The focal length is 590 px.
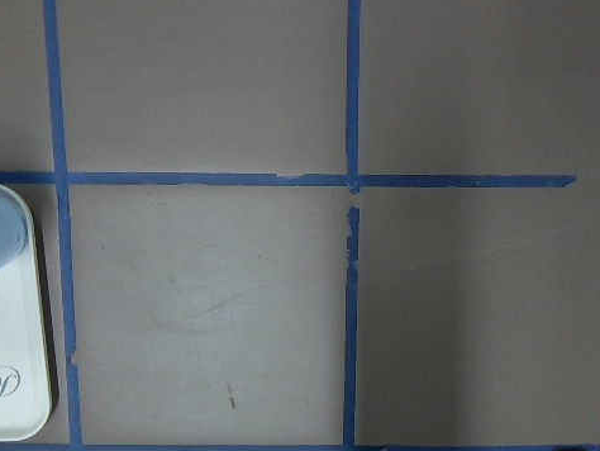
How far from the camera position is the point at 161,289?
1.658 ft

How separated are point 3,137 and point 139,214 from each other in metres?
0.126

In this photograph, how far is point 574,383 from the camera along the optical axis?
0.503m

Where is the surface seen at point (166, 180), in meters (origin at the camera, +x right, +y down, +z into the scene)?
(-0.111, -0.037, 0.495)

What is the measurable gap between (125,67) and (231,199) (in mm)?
134

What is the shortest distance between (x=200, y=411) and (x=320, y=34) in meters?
0.336

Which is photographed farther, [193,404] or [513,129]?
[193,404]

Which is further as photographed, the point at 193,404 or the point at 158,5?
the point at 193,404

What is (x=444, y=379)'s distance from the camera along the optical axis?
507 mm

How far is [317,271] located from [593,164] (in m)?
0.247

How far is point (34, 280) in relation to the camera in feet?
1.650

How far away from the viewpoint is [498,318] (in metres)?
0.499

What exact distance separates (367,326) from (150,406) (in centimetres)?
20.5

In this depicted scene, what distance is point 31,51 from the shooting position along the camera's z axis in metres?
0.487

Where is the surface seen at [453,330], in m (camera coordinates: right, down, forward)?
(0.133, 0.091, 0.502)

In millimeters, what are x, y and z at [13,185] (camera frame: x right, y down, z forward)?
(-238, -33, 499)

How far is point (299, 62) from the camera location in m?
0.481

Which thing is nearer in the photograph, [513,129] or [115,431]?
[513,129]

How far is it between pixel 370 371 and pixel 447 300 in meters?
0.092

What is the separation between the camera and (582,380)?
1.651 ft

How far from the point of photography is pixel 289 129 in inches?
19.18
